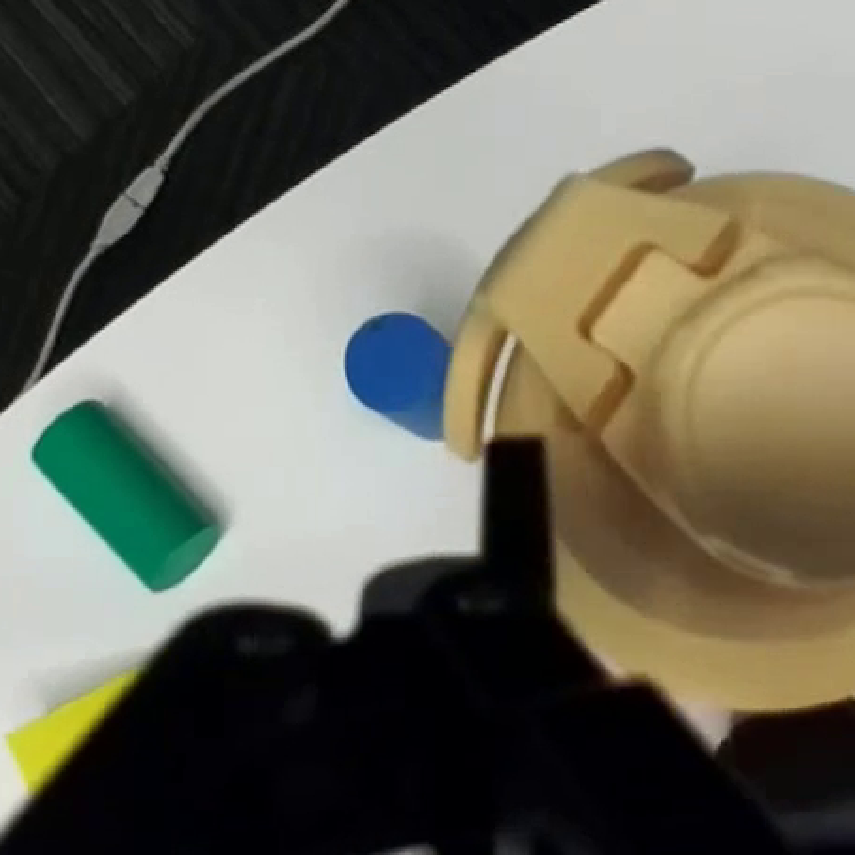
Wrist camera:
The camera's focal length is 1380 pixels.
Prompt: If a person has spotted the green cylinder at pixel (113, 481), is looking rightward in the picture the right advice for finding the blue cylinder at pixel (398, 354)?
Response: Yes

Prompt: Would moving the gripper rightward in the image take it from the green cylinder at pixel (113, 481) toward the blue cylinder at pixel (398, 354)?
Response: Yes

